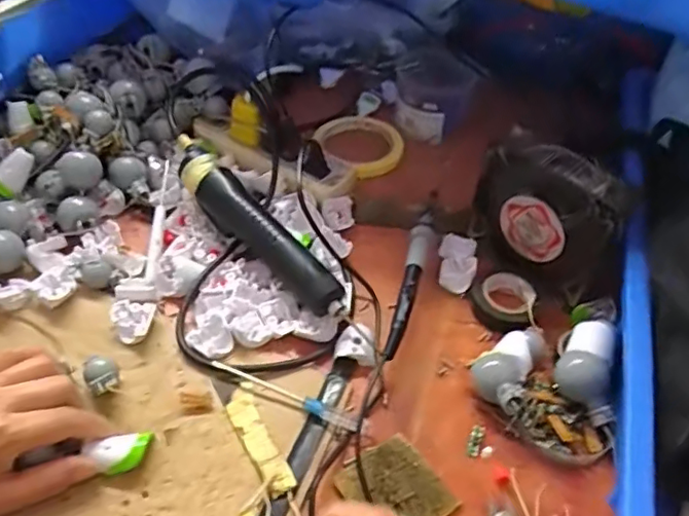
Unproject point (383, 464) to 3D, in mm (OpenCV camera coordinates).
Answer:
(27, 142, 413)

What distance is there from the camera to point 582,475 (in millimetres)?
417

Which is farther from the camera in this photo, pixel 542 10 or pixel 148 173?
pixel 542 10

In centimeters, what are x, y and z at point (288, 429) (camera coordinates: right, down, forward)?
(-4.0, 12.2, 42.8)

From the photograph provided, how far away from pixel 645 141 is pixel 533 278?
163 millimetres

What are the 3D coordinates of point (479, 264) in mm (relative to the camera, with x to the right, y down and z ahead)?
(123, 6, 548)

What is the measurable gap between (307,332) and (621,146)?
35.0 cm

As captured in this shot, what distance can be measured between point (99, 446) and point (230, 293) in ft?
0.508

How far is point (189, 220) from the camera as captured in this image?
1.851 ft

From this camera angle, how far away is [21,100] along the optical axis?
592 millimetres

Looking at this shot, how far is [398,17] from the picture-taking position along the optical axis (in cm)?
81.5

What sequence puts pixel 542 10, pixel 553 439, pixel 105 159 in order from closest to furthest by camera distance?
pixel 553 439, pixel 105 159, pixel 542 10

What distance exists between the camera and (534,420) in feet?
1.429

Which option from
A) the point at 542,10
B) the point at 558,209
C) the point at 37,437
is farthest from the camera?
the point at 542,10

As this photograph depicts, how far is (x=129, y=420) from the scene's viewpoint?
43.3 cm

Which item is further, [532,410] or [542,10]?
[542,10]

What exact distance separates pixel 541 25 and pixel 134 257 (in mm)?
558

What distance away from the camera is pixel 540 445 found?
1.396ft

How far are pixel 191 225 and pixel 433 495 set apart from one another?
0.320 meters

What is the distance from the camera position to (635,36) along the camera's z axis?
0.702 meters

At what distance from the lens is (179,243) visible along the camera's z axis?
0.546 meters

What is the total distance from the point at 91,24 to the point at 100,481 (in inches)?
19.97

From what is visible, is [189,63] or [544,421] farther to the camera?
[189,63]
